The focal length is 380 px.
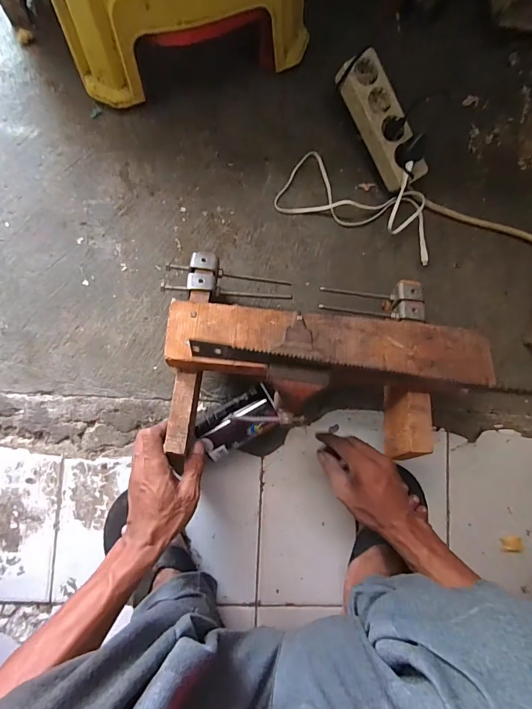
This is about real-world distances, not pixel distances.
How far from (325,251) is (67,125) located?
0.472m

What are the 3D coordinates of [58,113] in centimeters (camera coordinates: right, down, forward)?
(-34.1, -39.6, 61.9)

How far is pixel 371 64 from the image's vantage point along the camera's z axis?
1.858ft

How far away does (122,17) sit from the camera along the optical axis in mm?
490

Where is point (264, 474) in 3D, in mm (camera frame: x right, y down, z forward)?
(-3, 186, 586)

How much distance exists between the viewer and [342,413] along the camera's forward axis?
598 millimetres

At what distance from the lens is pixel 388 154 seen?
583 millimetres

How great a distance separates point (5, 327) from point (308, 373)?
50.5 cm

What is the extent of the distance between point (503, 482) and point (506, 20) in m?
0.729

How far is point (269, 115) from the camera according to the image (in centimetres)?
62.8

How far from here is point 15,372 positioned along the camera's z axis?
0.584 meters

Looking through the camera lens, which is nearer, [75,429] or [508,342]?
[75,429]

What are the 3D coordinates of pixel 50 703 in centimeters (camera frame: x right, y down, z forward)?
(-11.5, 18.6, 20.1)

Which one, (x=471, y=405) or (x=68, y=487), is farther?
(x=471, y=405)

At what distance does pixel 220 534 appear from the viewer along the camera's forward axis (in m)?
0.570

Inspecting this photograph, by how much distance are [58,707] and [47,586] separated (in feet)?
1.392

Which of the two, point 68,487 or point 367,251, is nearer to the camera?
point 68,487

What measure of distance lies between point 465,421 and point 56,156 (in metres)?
0.803

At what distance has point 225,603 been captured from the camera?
56.0 centimetres

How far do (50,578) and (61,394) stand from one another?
265 mm

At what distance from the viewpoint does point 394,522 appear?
1.442 ft
